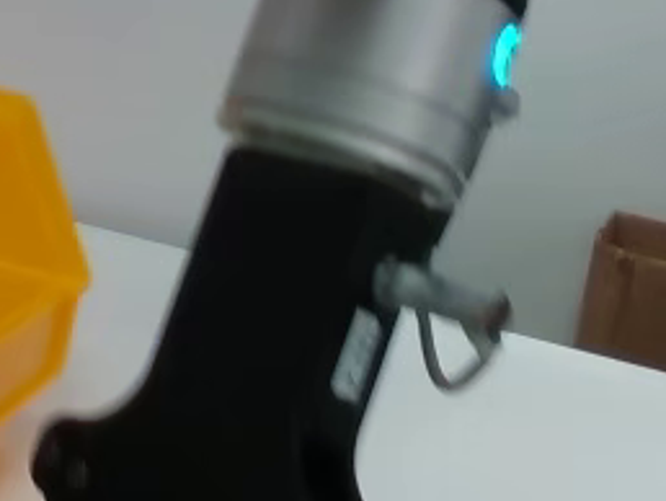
Looking at the surface at (73, 486) and the surface at (615, 94), what sits nearer the lens is the surface at (73, 486).
As the crow flies, the surface at (174, 109) to the surface at (181, 19) is 50 mm.
The surface at (579, 432) is at a depth of 706 mm.
The distance between the lens and the surface at (174, 109) is 854 mm.
A string stretched from the surface at (579, 432) to the surface at (615, 94) would measure 2151 mm.
The surface at (623, 189) sits 2839 mm from the camera.
